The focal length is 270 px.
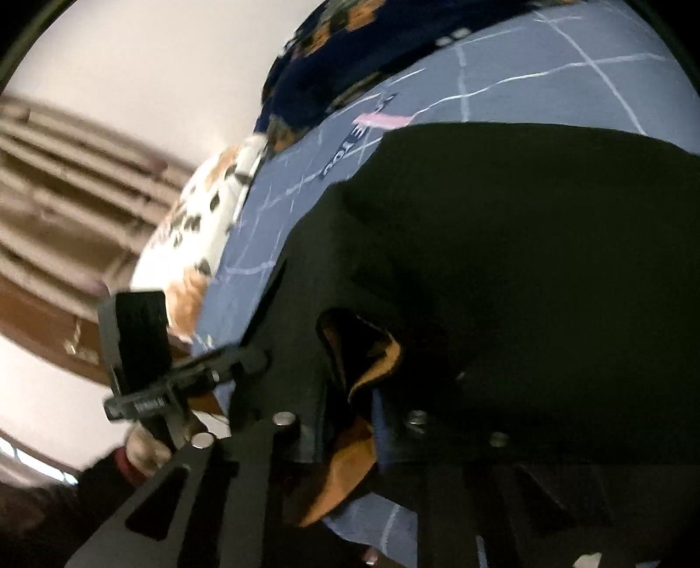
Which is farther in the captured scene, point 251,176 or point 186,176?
point 186,176

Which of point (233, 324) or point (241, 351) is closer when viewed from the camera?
point (241, 351)

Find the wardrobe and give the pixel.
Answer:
(65, 209)

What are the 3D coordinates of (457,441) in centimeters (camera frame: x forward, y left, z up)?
(6.3, -3.0, -4.0)

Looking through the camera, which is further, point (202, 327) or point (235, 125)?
point (235, 125)

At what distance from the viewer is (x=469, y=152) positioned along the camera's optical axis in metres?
0.12

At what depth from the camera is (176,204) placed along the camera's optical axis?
733mm

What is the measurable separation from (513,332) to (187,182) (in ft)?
3.87

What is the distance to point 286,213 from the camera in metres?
0.34

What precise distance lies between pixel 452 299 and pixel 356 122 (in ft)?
0.94

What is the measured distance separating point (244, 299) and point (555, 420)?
0.36 metres

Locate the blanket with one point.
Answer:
[271,227]

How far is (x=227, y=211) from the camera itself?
0.59m

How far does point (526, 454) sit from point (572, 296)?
59 millimetres

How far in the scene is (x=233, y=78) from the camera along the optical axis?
0.49 metres

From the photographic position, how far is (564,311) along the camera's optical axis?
0.249 feet

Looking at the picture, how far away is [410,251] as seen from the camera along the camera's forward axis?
13.5 cm

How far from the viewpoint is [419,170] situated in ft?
0.48

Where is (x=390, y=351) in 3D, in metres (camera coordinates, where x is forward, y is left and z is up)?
(0.099, -0.016, -0.021)
